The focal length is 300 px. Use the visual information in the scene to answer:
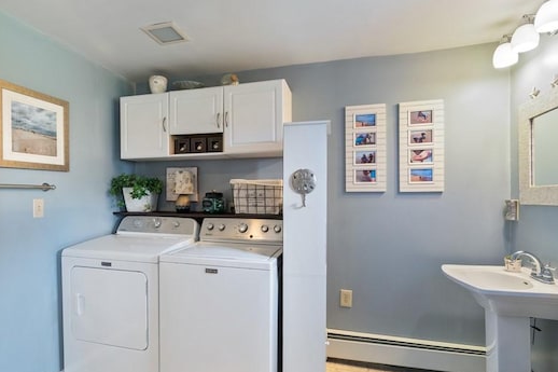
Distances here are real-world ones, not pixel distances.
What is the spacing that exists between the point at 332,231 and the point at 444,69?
4.64ft

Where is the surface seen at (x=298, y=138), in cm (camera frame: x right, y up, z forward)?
(10, 26, 167)

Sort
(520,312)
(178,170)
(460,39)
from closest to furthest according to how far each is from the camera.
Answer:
(520,312)
(460,39)
(178,170)

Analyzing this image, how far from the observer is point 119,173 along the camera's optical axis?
2.51 metres

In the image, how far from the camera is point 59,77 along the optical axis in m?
1.95

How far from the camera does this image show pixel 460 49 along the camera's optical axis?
2229mm

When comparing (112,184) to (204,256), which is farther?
(112,184)

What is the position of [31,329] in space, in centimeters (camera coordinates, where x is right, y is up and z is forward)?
(-154, -89, 171)

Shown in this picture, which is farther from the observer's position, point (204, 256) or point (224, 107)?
point (224, 107)

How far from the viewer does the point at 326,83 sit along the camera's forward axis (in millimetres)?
2404

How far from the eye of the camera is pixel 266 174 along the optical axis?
2474 millimetres

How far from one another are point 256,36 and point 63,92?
1388 mm

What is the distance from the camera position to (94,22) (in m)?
1.74

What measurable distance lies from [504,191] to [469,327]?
0.98 meters

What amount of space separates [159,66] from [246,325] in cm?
206

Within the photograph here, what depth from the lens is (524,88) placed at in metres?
2.03

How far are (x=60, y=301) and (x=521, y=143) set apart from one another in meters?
3.18

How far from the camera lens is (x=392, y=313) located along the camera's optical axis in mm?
2266

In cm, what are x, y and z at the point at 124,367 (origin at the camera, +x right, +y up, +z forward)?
(-98, -114, 177)

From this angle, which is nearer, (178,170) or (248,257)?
(248,257)

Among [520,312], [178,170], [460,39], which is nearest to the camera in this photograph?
[520,312]

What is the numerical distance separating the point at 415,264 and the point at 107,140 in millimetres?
2603

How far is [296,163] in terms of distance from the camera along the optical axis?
1.67m
